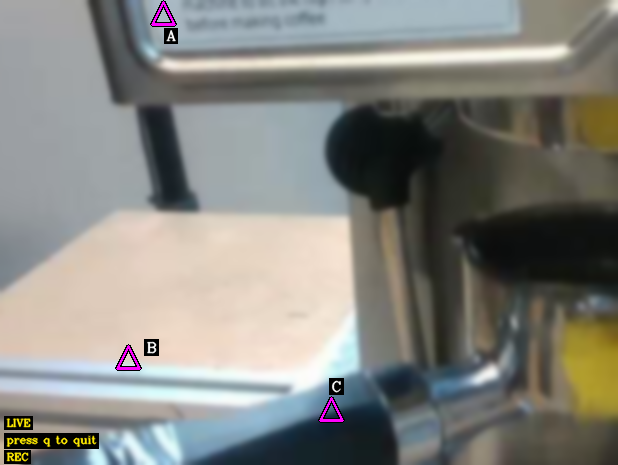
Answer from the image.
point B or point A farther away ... point B
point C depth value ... 239mm
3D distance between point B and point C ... 400mm
